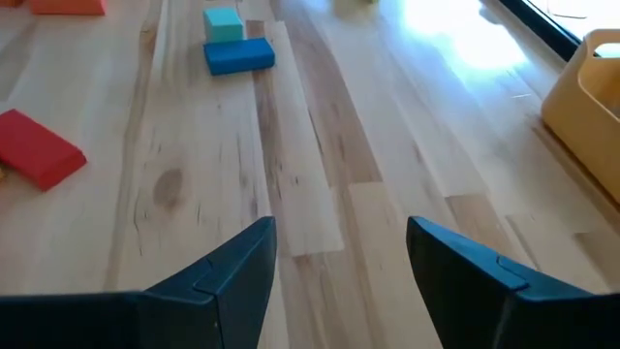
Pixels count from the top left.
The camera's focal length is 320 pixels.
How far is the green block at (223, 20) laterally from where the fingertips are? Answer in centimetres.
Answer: 9.6 cm to the left
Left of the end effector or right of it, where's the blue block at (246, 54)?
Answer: left
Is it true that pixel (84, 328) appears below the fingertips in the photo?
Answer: yes
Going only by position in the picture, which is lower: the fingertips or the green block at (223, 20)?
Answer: the fingertips
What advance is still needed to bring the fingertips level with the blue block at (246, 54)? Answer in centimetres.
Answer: 21.0 cm
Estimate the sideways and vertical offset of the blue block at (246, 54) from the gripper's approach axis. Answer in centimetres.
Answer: 7.5 cm to the left, then 5.8 cm up
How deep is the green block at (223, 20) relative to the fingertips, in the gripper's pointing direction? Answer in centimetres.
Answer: 22.2 cm
